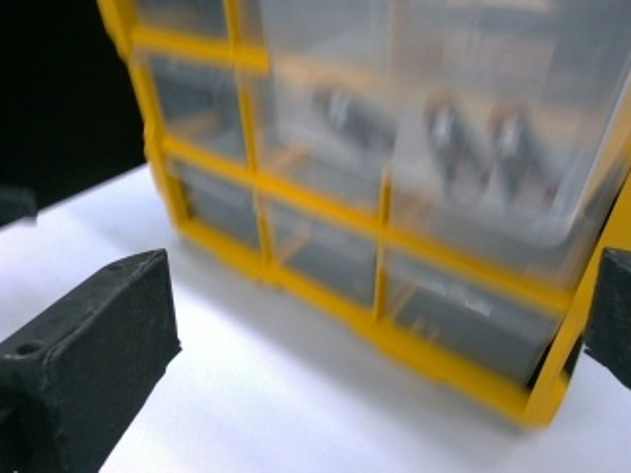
How far into the scene is the point at column 312, row 355, counting from the camera? [m] Answer in JSON. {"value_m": 0.346}
The point at column 419, row 259: less than 0.1 meters from camera? Answer in JSON. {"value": false}
Report the point-to-point distance between the point at column 419, row 259 and the point at column 312, row 355. [m] Answer in JSON. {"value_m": 0.131}
Quick one: depth of the point at column 596, row 140? [m] Answer in JSON. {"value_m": 0.162}
Estimate the distance from the camera to the point at column 176, row 223. [m] Answer in JSON. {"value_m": 0.466}
From this vantage point, how far off is the point at column 474, row 263? [m] Answer in JSON. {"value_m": 0.244}
Is the point at column 235, row 385 in front of the point at column 527, row 452, as seen from the camera? Answer in JSON. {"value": false}
